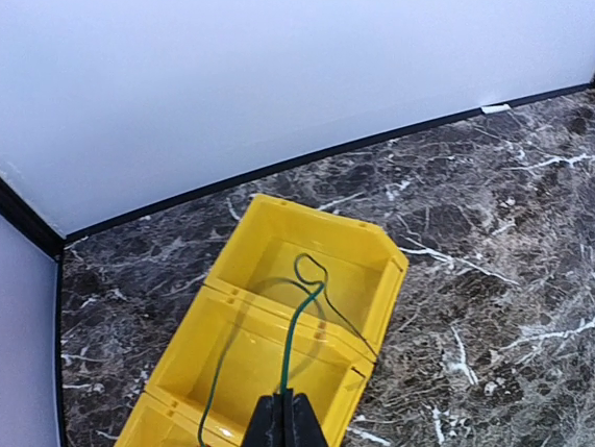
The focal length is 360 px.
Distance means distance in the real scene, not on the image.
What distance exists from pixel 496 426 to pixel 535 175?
0.363 m

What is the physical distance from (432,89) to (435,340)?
38.1 cm

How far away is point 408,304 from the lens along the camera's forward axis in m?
0.385

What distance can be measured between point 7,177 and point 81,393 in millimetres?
318

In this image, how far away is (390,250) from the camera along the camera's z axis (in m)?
0.365

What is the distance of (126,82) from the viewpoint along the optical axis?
1.185ft

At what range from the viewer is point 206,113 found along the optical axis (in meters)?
0.436

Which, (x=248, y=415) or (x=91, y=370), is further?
(x=91, y=370)

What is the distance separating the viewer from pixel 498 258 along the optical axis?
400 millimetres

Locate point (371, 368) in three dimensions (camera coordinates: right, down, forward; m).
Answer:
(0.072, 0.139, 0.321)

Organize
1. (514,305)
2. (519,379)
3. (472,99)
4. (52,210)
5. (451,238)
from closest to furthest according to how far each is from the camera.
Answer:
1. (519,379)
2. (514,305)
3. (451,238)
4. (52,210)
5. (472,99)

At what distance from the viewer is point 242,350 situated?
1.220 feet

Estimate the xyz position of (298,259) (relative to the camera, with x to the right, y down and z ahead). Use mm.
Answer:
(1, 44, 429)

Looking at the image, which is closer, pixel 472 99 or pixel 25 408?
pixel 25 408

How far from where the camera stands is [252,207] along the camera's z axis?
15.22 inches

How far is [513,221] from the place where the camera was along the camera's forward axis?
426mm

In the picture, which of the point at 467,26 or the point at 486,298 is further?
the point at 467,26

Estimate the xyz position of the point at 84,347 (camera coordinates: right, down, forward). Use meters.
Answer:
(-0.274, 0.163, 0.389)

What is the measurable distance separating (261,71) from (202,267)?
256 millimetres

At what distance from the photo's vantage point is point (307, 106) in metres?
0.479

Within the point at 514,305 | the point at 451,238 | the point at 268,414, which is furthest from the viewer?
the point at 451,238

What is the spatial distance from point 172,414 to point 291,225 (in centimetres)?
23.7

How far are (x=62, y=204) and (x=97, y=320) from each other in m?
0.195
